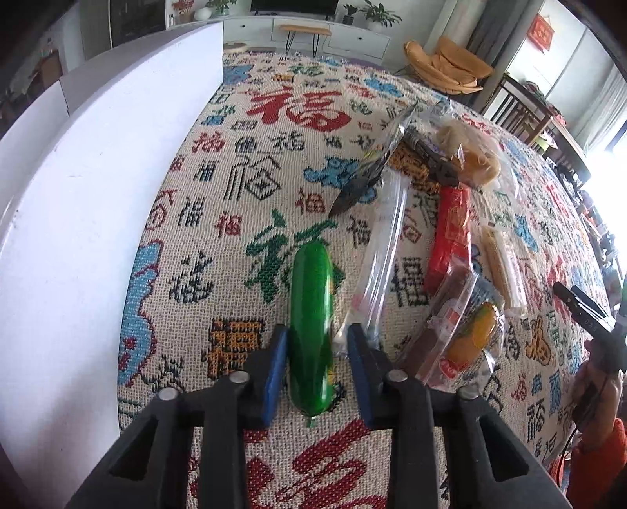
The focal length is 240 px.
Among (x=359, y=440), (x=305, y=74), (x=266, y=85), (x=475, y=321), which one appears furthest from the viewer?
(x=305, y=74)

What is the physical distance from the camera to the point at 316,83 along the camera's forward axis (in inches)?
10.86

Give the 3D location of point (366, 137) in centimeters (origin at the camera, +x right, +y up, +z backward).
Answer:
(5.4, 14.2, -23.0)

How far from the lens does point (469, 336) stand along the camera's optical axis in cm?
13.3

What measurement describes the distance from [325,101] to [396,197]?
0.170m

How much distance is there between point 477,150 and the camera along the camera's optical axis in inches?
7.77

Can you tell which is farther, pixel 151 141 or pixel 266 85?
pixel 266 85

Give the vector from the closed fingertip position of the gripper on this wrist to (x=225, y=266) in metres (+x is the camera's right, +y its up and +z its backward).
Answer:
(-0.056, 0.037, -0.012)

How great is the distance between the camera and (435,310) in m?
0.135

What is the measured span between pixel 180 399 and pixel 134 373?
0.080m

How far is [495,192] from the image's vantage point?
250 millimetres

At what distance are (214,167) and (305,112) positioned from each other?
131 mm

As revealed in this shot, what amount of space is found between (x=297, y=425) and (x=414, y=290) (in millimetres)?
117

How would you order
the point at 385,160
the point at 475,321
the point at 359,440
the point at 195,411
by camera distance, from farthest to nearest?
the point at 385,160
the point at 475,321
the point at 359,440
the point at 195,411

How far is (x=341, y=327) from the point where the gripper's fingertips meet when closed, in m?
0.016

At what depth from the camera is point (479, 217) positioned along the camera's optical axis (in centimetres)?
21.5

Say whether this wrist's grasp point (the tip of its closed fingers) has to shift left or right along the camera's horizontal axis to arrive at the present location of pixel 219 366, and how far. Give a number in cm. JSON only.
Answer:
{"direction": "left", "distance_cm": 5.4}

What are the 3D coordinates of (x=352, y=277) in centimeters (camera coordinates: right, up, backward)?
(2.3, -0.5, -15.5)

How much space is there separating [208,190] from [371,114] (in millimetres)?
228

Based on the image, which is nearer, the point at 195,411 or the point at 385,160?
the point at 195,411

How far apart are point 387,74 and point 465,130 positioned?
294 mm

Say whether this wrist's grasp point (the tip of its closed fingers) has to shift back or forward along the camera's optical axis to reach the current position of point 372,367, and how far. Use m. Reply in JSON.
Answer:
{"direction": "back", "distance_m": 0.049}

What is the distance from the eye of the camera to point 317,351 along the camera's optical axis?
106 millimetres

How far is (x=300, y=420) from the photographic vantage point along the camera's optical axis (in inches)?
4.45

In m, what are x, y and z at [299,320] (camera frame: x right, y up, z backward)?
(-0.008, -0.024, -0.111)

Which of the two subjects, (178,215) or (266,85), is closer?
(178,215)

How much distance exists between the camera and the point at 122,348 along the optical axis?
106mm
